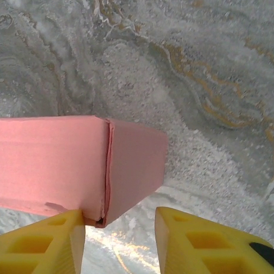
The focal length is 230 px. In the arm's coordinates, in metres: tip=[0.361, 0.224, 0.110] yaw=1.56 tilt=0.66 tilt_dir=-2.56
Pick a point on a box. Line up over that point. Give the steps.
Box: at (16, 162)
Spot straight below the gripper: (120, 219)
Error right in the image: about -0.046 m
Error up in the image: about 0.023 m
Image right, in the arm's axes = (cos(yaw), sin(yaw)) = (cos(1.56), sin(1.56)) = (0.011, 1.000)
Image up, in the arm's axes = (-sin(yaw), cos(yaw)) = (-1.000, 0.011)
Move = error right * image right + error up * image up = -0.046 * (0.011, 1.000) + 0.023 * (-1.000, 0.011) = (-0.024, -0.046) m
Target = tip + move = (0.361, 0.224) + (-0.024, -0.046) = (0.337, 0.178) m
Length of the move = sqrt((-0.024)^2 + (-0.046)^2) = 0.052 m
Already lined up (within 0.02 m)? 0.052 >= 0.02, so no
